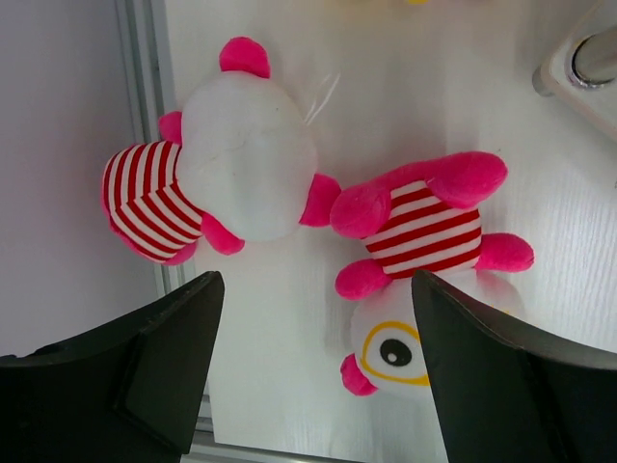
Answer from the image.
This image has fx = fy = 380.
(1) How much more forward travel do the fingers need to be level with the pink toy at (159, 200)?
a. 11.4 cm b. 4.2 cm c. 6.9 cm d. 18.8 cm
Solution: a. 11.4 cm
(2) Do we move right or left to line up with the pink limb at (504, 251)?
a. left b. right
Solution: b. right
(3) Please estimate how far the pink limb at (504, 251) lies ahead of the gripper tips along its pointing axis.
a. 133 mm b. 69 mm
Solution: b. 69 mm
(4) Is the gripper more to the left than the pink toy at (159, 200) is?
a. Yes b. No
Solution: b. No
